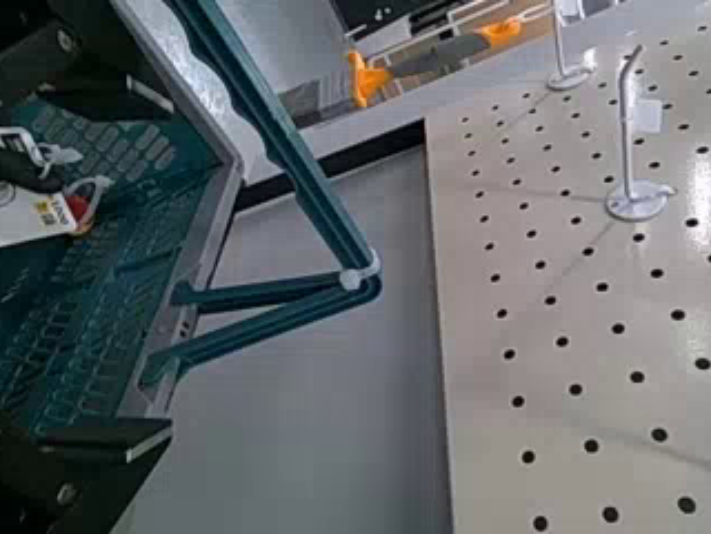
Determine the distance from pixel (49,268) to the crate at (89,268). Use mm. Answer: Approximately 44 mm.
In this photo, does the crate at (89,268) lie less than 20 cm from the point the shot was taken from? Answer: No.
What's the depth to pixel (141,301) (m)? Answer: Approximately 0.278 m.
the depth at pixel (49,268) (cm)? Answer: Approximately 35.6 cm.
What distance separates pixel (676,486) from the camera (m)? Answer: Approximately 0.183 m.
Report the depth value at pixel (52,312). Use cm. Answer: Approximately 31.6 cm.
